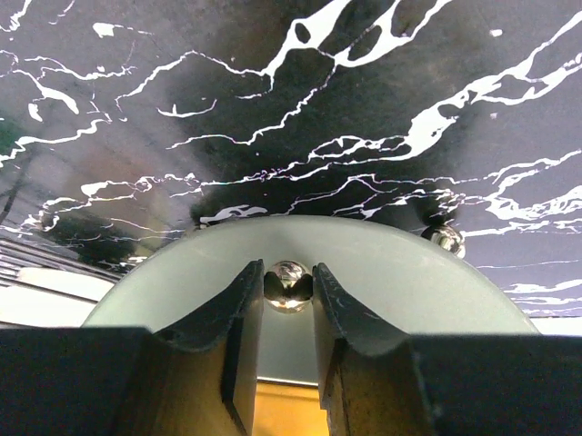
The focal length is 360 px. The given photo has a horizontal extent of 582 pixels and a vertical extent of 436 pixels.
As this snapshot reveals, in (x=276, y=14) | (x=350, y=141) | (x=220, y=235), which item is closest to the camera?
(x=276, y=14)

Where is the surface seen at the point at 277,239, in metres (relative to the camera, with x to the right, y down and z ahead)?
(-0.007, 0.009, 0.174)

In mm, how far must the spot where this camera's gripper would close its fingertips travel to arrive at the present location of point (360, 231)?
40

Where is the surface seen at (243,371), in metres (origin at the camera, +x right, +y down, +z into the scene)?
(-0.011, 0.033, 0.077)

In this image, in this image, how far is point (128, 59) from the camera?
4.94 inches

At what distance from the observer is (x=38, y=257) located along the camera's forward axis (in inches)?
11.76

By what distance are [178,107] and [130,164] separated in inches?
2.37

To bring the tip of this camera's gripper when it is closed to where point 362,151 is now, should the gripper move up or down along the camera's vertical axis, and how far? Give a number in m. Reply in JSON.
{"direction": "up", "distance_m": 0.050}

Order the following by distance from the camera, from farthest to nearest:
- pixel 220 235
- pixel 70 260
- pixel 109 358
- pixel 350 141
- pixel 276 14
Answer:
1. pixel 70 260
2. pixel 220 235
3. pixel 350 141
4. pixel 276 14
5. pixel 109 358

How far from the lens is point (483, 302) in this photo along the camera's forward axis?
16.0cm

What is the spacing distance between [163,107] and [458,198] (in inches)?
5.84

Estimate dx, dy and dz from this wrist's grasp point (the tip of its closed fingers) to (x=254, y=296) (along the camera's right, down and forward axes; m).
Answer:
(-0.009, 0.003, -0.045)

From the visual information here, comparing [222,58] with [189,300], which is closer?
[222,58]

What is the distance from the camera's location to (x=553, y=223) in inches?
7.66

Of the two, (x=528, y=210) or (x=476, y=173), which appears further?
(x=528, y=210)

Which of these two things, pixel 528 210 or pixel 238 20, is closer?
pixel 238 20

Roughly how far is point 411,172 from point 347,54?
2.83 inches

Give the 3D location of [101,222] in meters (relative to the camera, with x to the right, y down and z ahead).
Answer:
(-0.140, 0.001, 0.258)

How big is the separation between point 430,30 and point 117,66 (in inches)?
4.25

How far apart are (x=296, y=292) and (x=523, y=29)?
116mm

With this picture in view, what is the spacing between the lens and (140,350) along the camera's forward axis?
1.30 inches

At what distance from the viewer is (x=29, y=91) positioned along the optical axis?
145 millimetres

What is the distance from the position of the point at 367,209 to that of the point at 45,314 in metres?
0.267

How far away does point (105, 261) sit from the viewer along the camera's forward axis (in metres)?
0.342

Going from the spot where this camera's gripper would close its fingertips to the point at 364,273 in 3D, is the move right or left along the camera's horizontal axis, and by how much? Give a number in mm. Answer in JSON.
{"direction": "right", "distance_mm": 33}

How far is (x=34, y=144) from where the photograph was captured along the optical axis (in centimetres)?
17.9

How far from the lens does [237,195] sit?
0.668 feet
